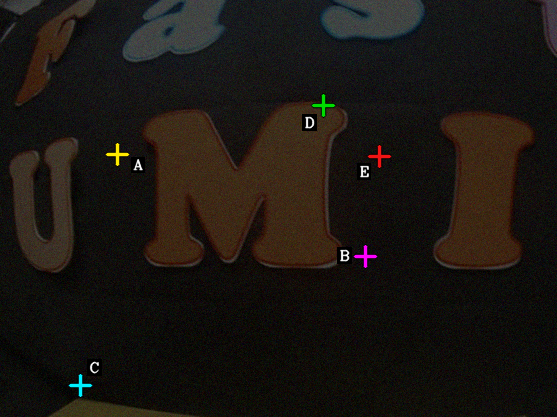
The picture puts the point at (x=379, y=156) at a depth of 64.5 centimetres.
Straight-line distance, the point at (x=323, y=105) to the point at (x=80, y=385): 88.5 centimetres.
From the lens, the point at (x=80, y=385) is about 79.9 centimetres away.
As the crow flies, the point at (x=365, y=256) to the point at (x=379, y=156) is 19.6 centimetres.
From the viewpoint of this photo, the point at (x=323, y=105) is 65.5 centimetres away.
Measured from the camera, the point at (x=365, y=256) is 65.6 centimetres away.
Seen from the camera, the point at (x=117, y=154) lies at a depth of 72.8 centimetres.
